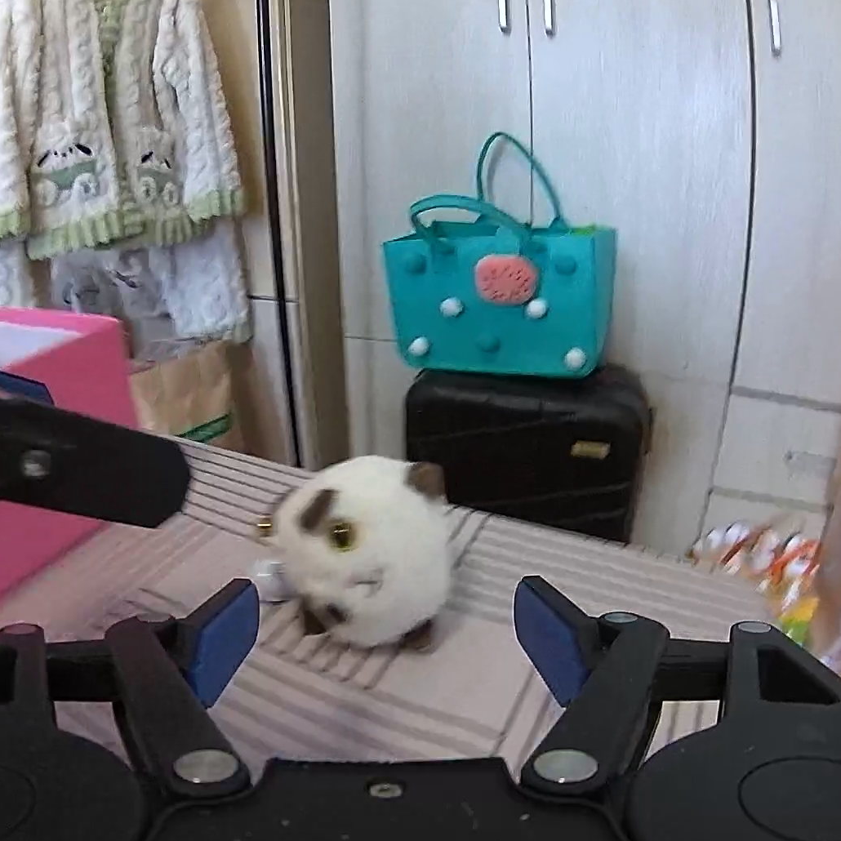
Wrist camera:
Q1. Teleop here, how wide is the plush cat near 360,538 so I can set the jaws? [inches]
A1. Approximately 2.7 inches

Q2. what is distance of the plush cat near 360,538 to the camera
[inches]
A2. Approximately 8.5 inches

Q3. Give me the range from the camera to the teal bag near 487,295. [inches]
A3. Approximately 31.2 inches

